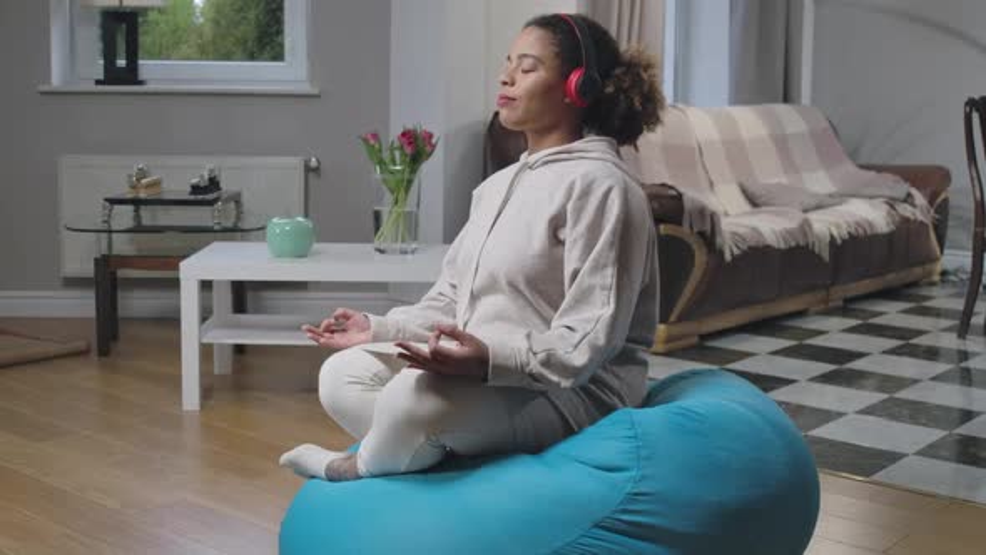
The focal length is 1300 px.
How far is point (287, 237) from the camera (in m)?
3.592
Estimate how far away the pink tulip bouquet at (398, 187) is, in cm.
369.3
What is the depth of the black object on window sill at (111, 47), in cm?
484.8
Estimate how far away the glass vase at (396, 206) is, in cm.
374.2
